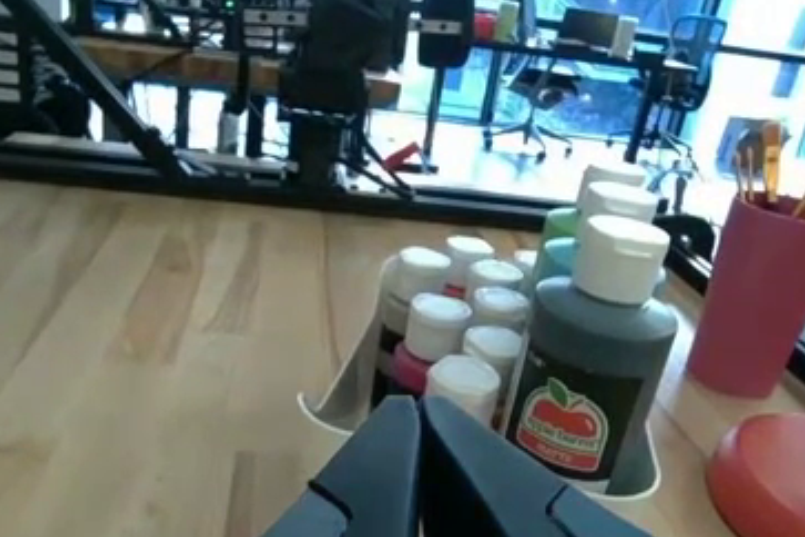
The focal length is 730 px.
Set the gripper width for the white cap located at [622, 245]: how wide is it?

0.026 meters.

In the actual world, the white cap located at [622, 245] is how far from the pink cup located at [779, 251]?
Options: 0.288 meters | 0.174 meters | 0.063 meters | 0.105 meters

0.288 meters

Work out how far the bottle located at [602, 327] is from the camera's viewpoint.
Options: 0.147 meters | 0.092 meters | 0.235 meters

0.235 meters

